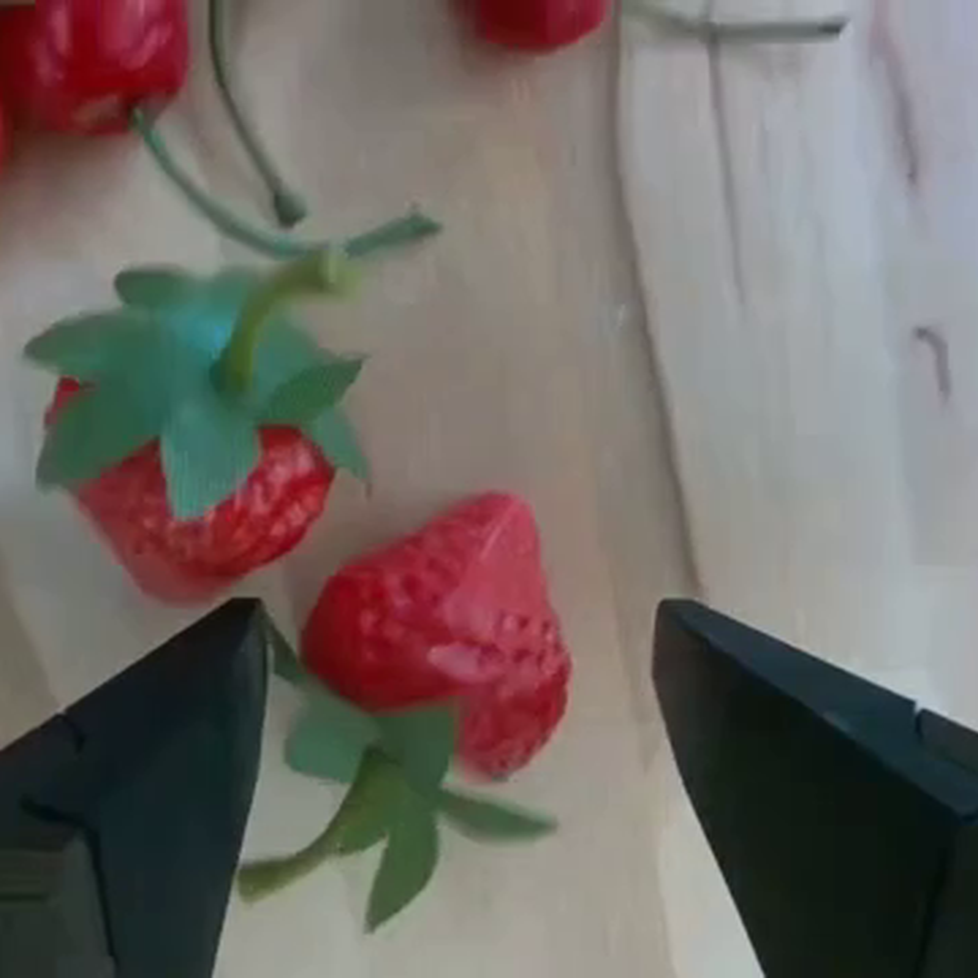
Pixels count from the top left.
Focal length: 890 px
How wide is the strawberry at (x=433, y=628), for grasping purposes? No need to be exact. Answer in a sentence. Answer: The estimated width of the strawberry at (x=433, y=628) is 28 mm.
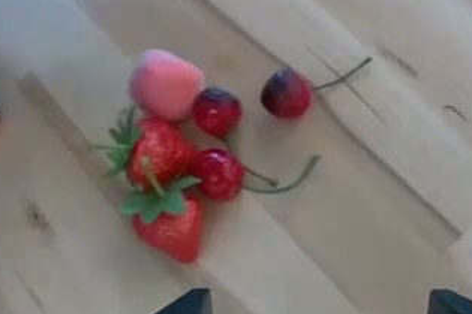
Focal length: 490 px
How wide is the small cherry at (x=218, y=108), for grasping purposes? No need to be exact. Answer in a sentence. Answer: The estimated width of the small cherry at (x=218, y=108) is 22 mm.
